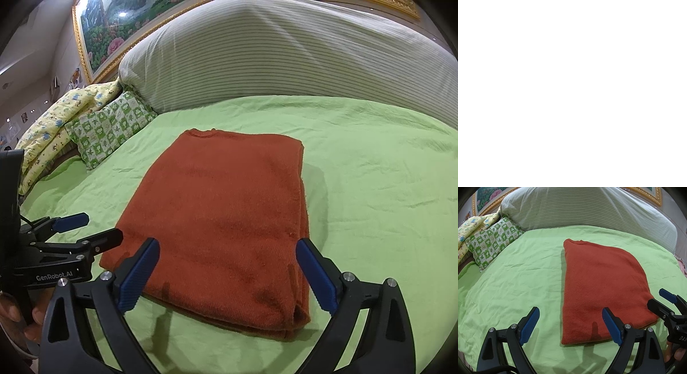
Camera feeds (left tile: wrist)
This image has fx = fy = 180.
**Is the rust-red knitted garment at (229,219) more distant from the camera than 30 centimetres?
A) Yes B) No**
B

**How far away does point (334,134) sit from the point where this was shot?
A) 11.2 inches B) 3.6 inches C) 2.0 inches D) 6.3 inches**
A

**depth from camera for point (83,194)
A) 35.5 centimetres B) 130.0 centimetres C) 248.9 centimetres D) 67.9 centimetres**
A

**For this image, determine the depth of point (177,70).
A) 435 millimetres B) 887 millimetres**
A

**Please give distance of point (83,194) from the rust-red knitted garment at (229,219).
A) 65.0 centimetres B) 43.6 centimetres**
B

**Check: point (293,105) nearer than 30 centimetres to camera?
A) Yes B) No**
B

